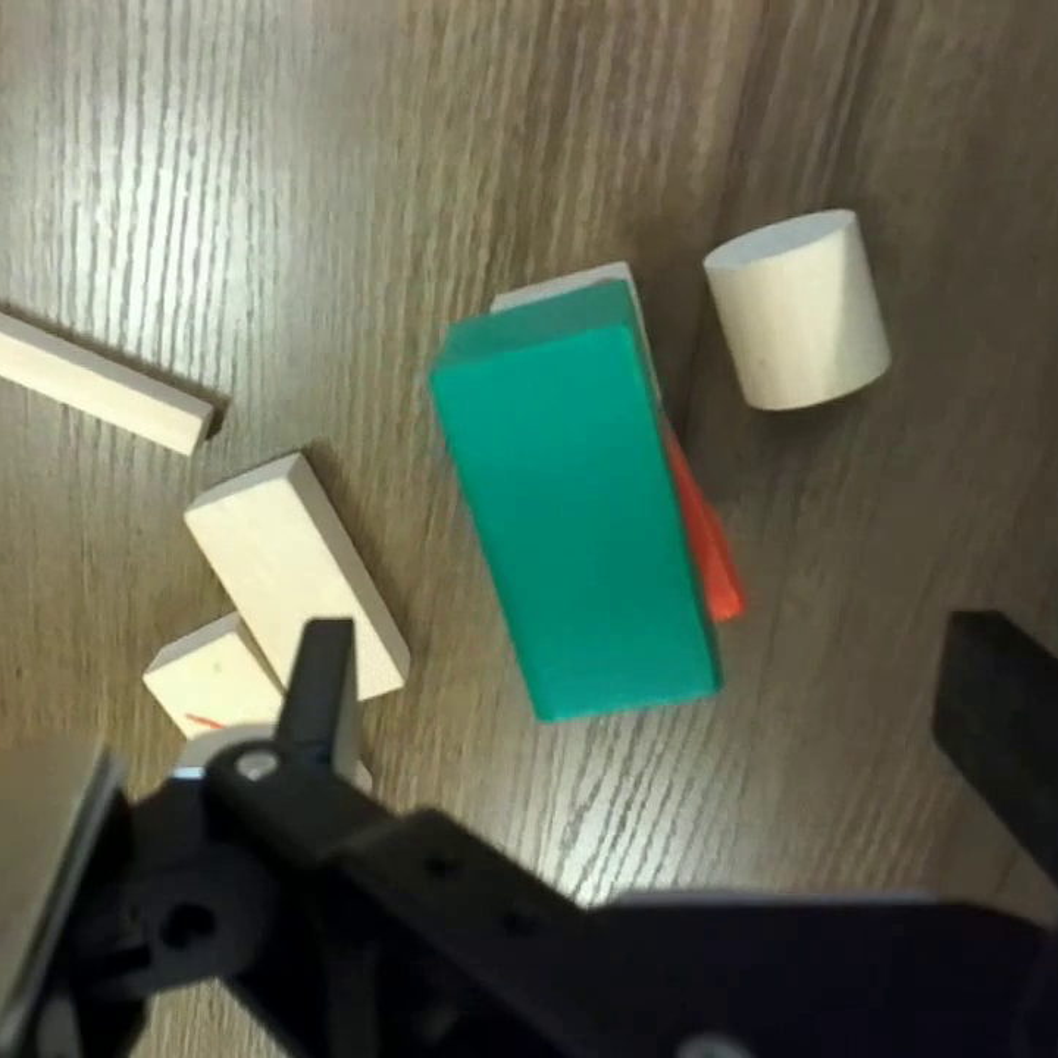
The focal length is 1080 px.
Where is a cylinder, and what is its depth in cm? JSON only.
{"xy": [800, 322], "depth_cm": 20.4}
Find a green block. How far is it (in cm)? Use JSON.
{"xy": [576, 513], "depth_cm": 15.8}
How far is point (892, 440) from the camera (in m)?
0.243
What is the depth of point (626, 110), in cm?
21.9
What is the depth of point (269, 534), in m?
0.250
